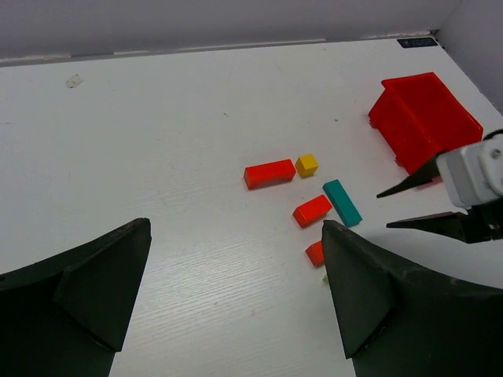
Q: Which half, bottom or top, does the teal bar at (334, 190) occupy after the frame is given a three-quarter turn anticlockwise?
A: bottom
Q: If the goal is to get the teal bar at (334, 190) farther from the photo's vertical midline, should I tap its left or right side?
A: left
